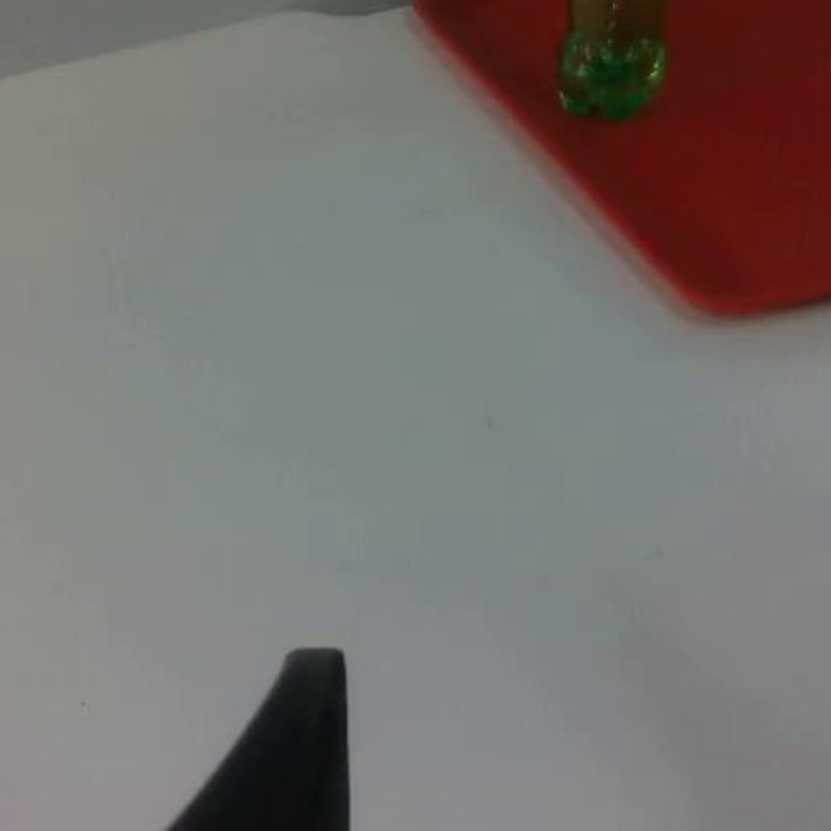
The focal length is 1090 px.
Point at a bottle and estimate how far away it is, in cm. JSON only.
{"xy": [612, 58], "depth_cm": 61.9}
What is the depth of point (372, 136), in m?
0.652
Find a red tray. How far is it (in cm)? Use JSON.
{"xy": [771, 183], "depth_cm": 59.7}
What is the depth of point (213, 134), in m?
0.661
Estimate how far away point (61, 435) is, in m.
0.517
